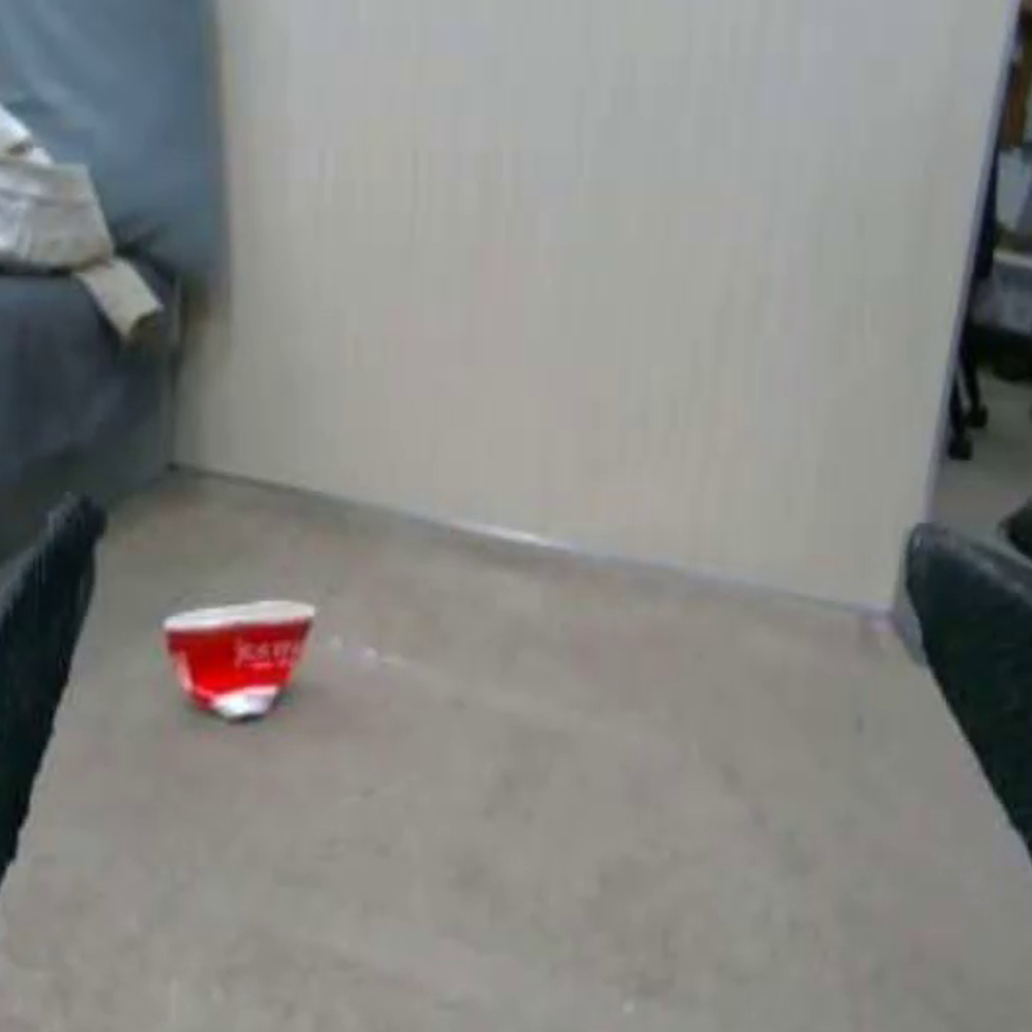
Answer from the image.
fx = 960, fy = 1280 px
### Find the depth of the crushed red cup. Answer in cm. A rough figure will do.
101 cm

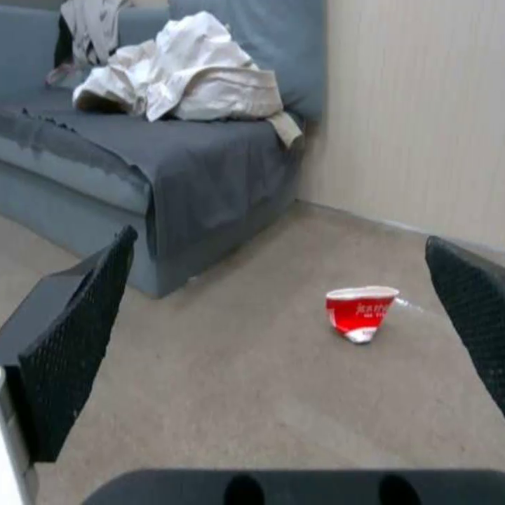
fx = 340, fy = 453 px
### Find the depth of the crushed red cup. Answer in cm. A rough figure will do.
73 cm

